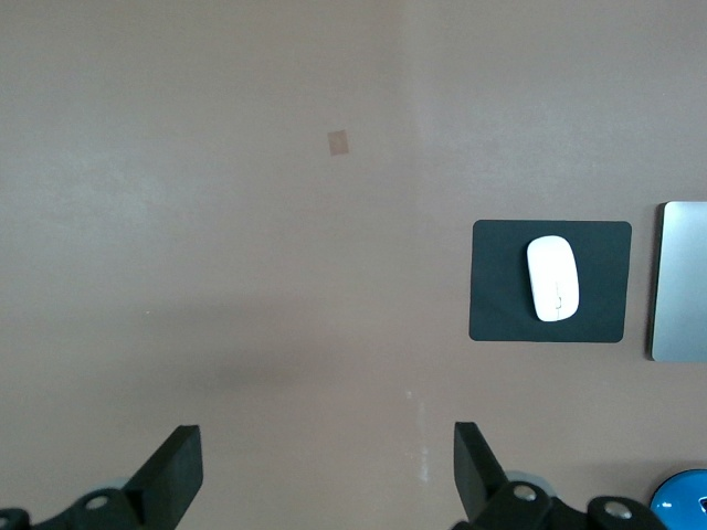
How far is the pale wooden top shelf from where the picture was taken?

I can't see the pale wooden top shelf here.

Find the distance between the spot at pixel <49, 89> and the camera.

0.556 m.

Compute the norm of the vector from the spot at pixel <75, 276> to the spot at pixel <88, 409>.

Roughly 0.192 m in a straight line.

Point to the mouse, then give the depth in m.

<554, 279>, 0.542 m

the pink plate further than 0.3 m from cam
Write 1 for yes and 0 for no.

I can't see the pink plate here.

